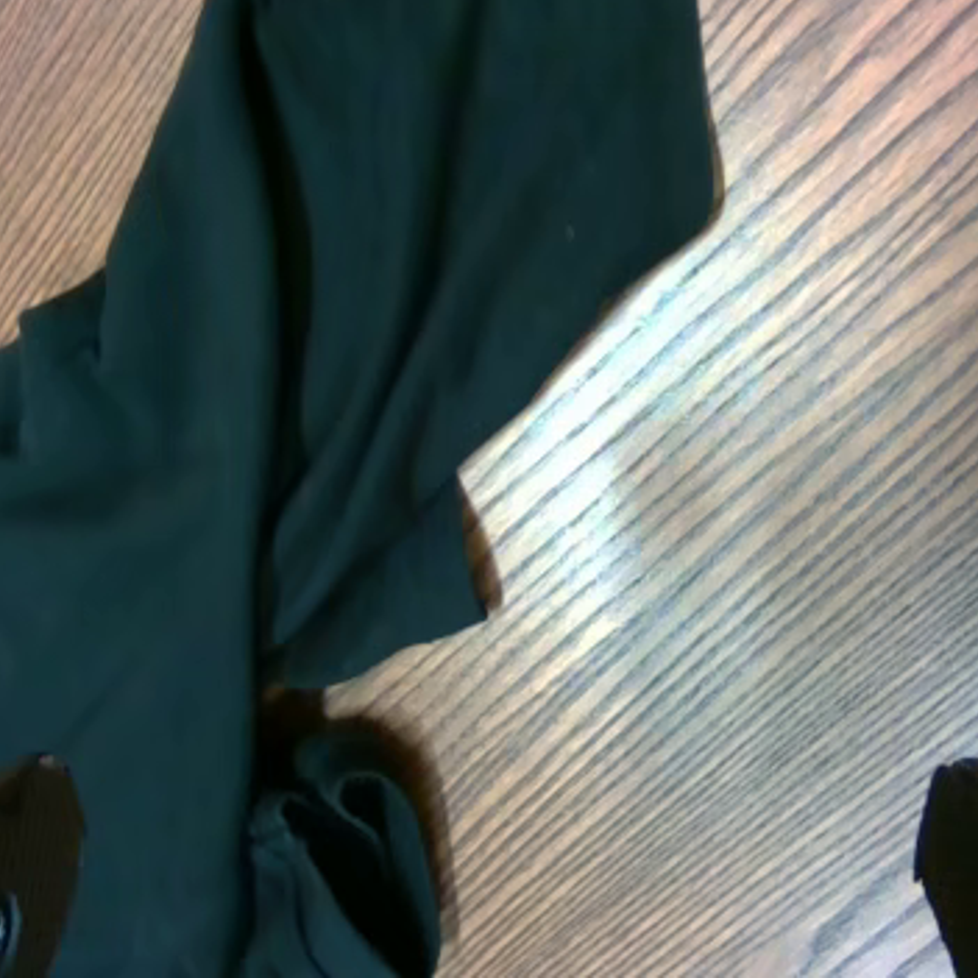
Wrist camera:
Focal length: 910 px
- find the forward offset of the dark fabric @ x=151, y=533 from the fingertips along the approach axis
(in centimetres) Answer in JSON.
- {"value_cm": 16.7}
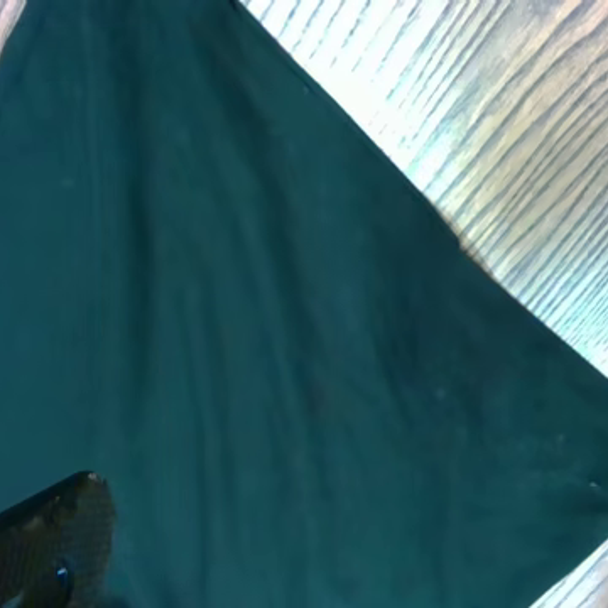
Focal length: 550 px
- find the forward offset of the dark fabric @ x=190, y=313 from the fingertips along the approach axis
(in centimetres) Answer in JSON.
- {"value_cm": 19.7}
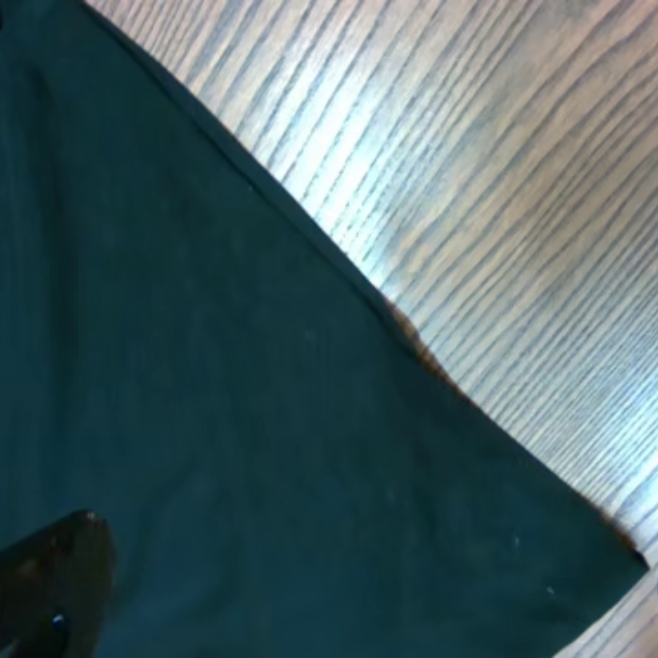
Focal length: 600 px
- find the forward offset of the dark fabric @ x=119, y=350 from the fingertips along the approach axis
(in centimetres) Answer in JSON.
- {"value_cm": 20.0}
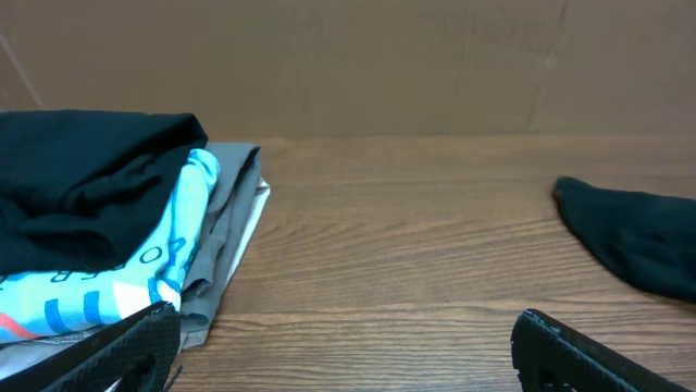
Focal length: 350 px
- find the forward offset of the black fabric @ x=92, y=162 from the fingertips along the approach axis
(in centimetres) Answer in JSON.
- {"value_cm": 18.3}
